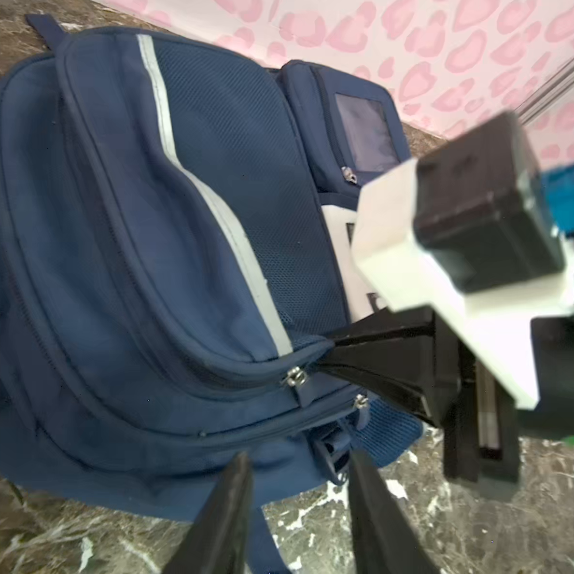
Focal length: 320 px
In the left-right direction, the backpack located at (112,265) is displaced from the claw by 9cm left.
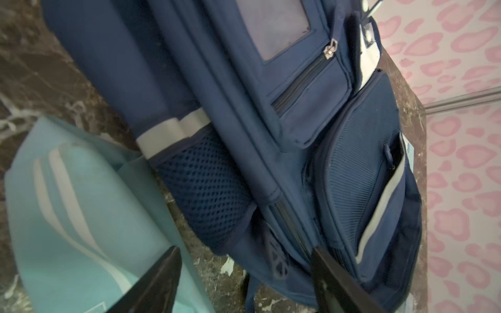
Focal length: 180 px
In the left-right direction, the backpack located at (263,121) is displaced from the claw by 1cm right.
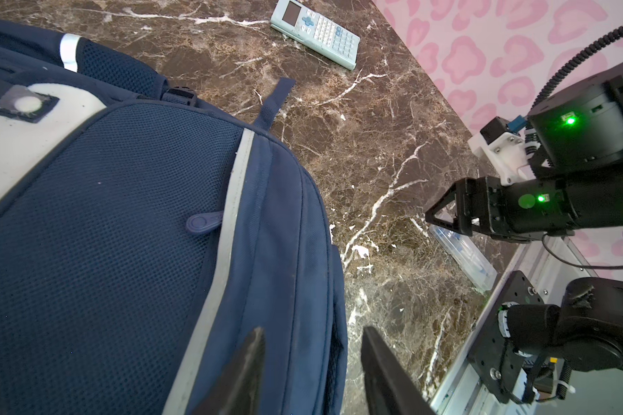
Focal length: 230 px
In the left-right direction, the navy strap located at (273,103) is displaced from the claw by 6cm left.
